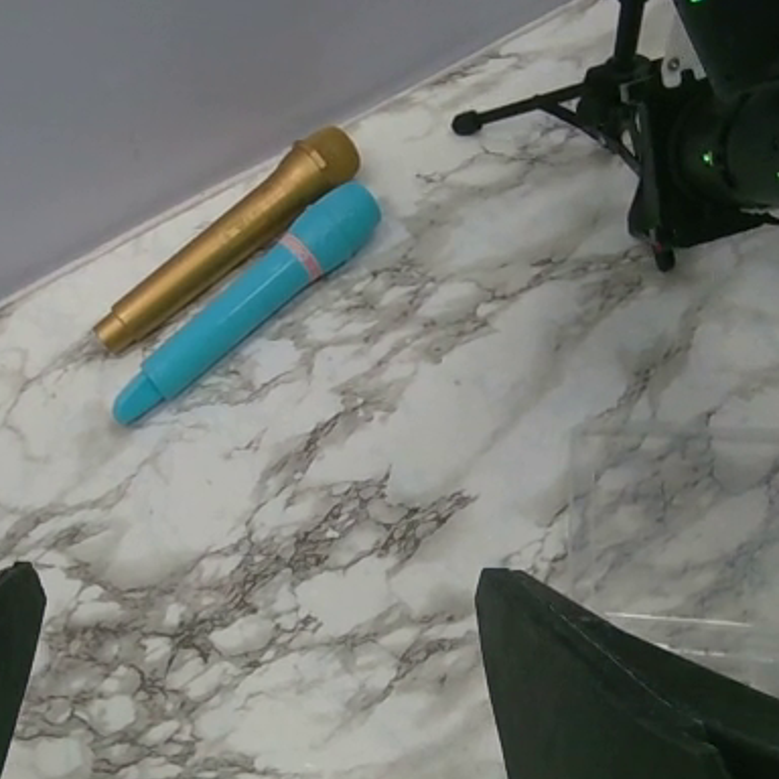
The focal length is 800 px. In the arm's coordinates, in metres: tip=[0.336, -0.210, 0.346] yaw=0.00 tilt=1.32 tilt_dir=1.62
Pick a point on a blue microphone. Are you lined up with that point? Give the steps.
Blue microphone: at (339, 222)
Spot straight below the gripper: (404, 773)
Offset right in the picture ≈ -0.017 m
Offset up in the picture ≈ 0.355 m
Picture right, in the arm's axes = (cos(yaw), sin(yaw)) = (cos(0.00), sin(0.00)) = (1.000, 0.000)
Picture up, in the arm's axes = (-sin(yaw), cos(yaw)) = (0.000, 1.000)
Move = offset right × picture right + offset up × picture up = -0.017 × (1.000, 0.000) + 0.355 × (0.000, 1.000) = (-0.017, 0.355) m
New position = tip + move = (0.336, -0.210) + (-0.017, 0.355) = (0.319, 0.145) m
Length of the move = √((-0.017)² + 0.355²) = 0.355 m
Lined up (within 0.02 m)? 0.355 ≥ 0.02, so no
